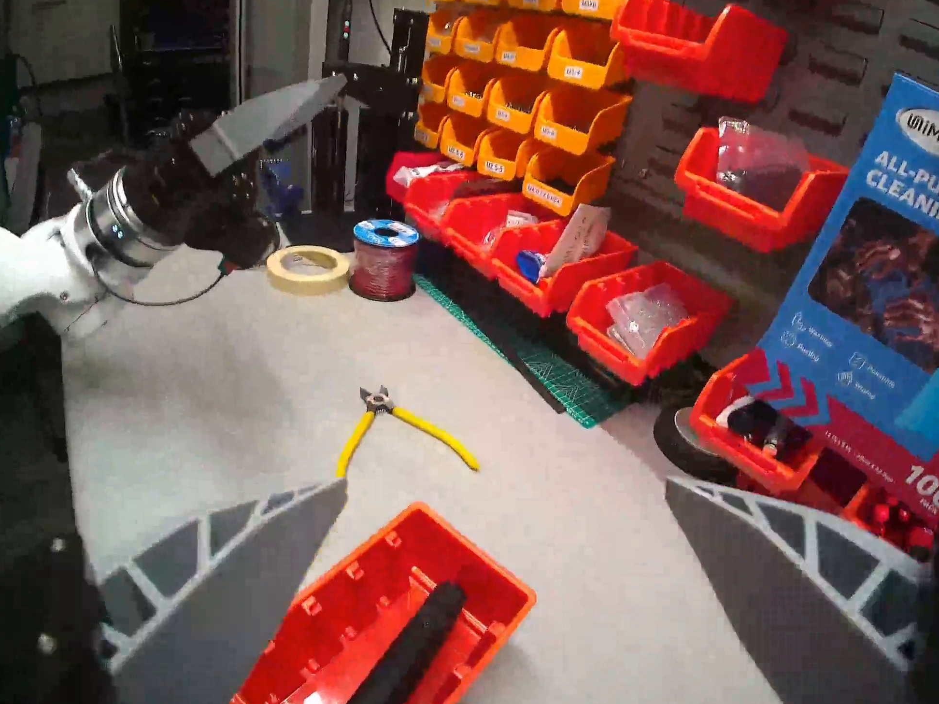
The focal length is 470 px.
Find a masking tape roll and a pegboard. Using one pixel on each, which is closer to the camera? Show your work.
Masking tape roll: at (285, 266), depth ≈ 65.7 cm
Pegboard: at (917, 14), depth ≈ 31.5 cm
Comparison: 31.5 < 65.7
Closer: pegboard
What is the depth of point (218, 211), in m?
0.332
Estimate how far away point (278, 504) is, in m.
0.088
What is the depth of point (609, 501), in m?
0.445
